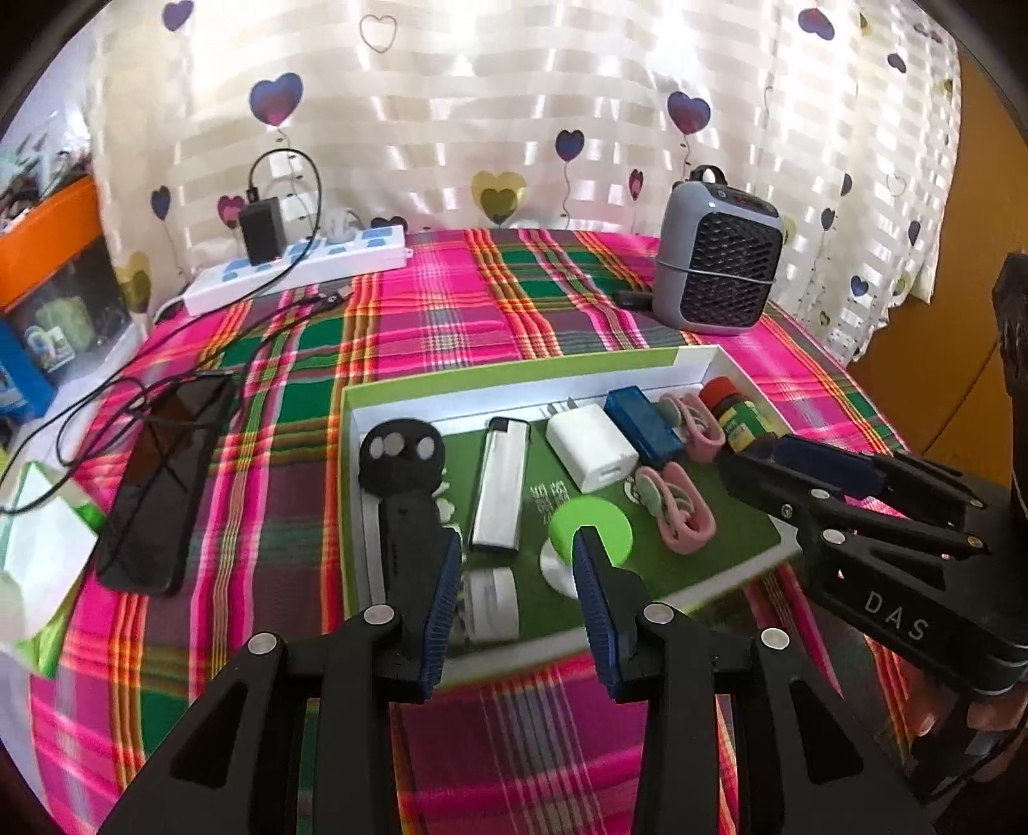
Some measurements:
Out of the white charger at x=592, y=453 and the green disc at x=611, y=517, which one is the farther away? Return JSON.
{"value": "white charger"}
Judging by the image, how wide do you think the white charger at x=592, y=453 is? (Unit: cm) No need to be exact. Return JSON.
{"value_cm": 3}
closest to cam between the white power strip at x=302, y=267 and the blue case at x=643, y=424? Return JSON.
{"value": "blue case"}
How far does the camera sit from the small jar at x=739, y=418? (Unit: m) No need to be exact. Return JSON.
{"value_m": 0.20}
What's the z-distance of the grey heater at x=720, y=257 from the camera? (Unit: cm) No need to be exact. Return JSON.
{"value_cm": 26}
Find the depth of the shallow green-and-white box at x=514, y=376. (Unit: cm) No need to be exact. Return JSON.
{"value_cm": 21}
